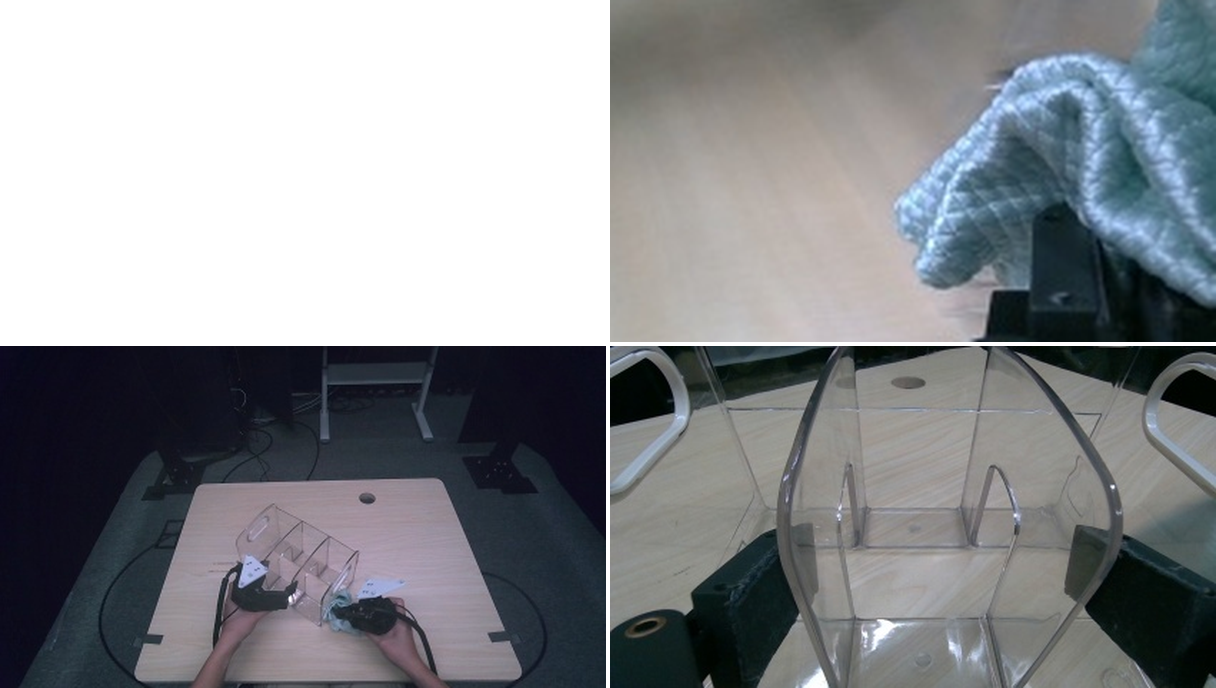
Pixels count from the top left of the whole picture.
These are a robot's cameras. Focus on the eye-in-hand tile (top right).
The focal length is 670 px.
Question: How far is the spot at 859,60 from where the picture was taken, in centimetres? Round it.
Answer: Depth: 24 cm.

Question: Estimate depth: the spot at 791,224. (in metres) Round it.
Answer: It's 0.20 m away.

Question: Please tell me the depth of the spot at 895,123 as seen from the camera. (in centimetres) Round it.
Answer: About 21 cm from the camera.

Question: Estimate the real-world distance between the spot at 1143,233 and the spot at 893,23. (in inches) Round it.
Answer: About 7 in, straight-line.

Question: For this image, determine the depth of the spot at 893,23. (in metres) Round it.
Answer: 0.25 m from the camera.

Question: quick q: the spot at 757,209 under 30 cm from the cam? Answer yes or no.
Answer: Yes.

